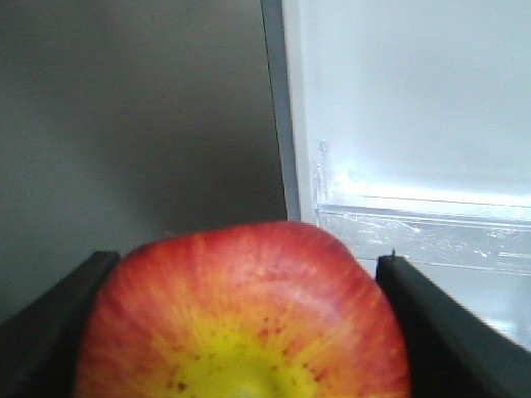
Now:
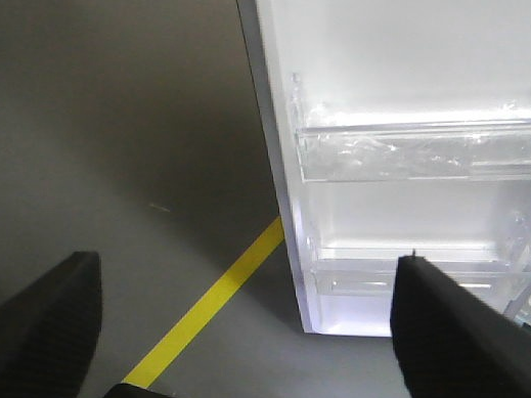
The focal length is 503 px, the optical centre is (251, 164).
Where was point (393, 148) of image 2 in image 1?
[417, 230]
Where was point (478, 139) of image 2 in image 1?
[506, 230]
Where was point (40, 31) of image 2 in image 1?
[78, 46]
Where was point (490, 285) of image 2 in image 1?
hidden
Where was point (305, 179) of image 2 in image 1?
hidden
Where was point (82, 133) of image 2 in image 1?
[107, 152]
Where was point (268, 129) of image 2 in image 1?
[290, 190]
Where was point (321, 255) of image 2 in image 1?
hidden
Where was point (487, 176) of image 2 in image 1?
[514, 269]
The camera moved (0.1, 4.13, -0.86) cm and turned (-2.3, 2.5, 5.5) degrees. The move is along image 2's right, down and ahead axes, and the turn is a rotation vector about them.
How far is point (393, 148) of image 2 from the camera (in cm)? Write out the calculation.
In image 1: (417, 230)
Lens distortion: small
Without the rotation = (417, 230) rotated by (2.3, -2.5, -5.5) degrees = (397, 194)
Parallax in y = 194 - 148 = 46 px
Pixels from centre = 194 - 164 = 30 px
Depth = (focal length * move down - pixels from centre * move ahead) / parallax = (503 * 4.13 - 30 * (-0.86)) / 46 = (2077.39 - (-25.8)) / 46 = 2103.19 / 46 = 45.7 cm
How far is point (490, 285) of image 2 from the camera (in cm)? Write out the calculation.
In image 1: hidden, so can't triangulate
Estimated depth ~ 68.1 cm
